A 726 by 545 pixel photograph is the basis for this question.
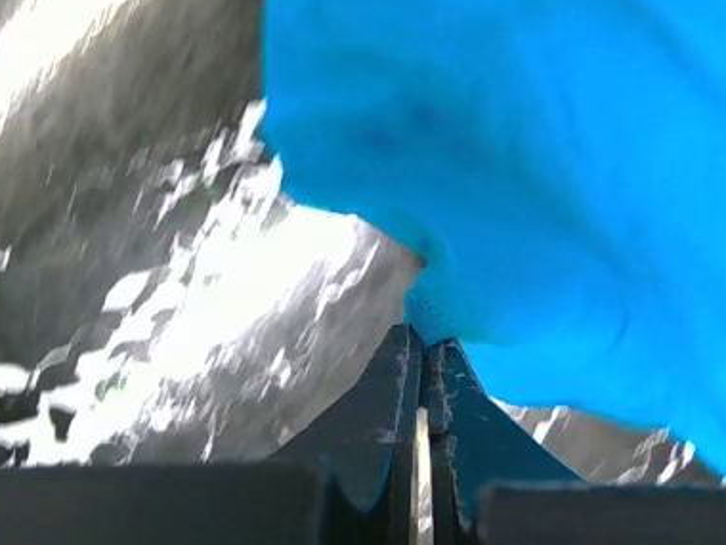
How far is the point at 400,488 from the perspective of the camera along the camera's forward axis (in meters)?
0.07

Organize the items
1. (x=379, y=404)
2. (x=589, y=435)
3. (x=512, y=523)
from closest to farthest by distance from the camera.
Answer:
1. (x=512, y=523)
2. (x=379, y=404)
3. (x=589, y=435)

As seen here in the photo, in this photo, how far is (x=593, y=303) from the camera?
0.27m

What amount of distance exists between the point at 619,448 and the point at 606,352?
0.06 meters

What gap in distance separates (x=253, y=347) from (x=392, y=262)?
0.191 feet

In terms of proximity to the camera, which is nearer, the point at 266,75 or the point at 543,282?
the point at 266,75

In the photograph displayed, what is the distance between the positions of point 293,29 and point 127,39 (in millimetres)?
50

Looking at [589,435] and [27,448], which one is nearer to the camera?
[27,448]

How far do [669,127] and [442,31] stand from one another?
8.9cm

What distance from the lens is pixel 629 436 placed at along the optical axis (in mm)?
308

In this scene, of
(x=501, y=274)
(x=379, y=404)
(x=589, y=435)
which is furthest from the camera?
(x=589, y=435)

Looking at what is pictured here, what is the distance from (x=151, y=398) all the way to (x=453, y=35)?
0.16 metres

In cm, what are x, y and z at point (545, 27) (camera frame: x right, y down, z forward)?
(6.0, -8.1, 23.9)

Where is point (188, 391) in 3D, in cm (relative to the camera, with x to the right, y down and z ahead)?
(-6.2, 4.2, 27.5)

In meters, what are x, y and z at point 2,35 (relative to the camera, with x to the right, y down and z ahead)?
(-0.106, -0.070, 0.229)

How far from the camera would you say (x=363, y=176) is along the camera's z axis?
251 mm

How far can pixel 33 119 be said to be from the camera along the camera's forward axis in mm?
238

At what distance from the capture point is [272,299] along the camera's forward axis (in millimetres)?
267

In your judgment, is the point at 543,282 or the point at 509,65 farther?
the point at 543,282

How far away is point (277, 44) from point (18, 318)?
12.5 centimetres

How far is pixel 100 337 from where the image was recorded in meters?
0.26

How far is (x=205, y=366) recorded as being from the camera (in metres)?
0.27

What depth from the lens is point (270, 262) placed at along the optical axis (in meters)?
0.26
